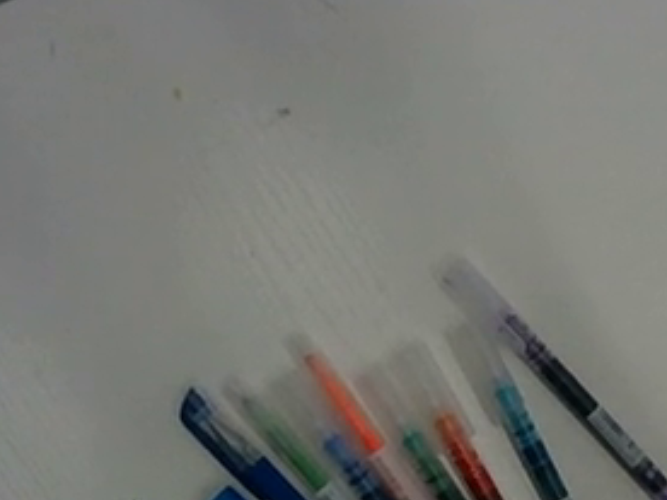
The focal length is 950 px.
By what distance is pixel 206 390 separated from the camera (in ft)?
1.207

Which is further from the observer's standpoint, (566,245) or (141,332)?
(566,245)

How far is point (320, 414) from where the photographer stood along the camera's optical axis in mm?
369

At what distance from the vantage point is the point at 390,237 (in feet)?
1.266

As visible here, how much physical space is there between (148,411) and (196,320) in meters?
0.039

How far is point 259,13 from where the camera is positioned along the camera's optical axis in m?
0.397

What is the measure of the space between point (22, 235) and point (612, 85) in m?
0.246

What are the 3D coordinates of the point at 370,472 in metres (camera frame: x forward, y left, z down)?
(0.364, -0.014, 0.087)

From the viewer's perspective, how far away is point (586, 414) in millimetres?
377

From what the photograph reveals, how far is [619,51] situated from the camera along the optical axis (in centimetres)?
41.2

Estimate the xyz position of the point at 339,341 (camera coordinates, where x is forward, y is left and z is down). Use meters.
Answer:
(0.376, -0.003, 0.036)

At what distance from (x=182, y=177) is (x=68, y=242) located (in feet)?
0.158

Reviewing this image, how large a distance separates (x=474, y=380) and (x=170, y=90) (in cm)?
16.3

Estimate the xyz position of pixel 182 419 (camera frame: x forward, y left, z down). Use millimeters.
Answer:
(363, 56, 64)

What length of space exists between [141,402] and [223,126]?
4.36 inches

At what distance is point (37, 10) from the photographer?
388 mm

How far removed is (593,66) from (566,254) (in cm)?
8.4

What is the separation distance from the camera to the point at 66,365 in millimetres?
365

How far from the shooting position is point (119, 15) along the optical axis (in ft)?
1.283
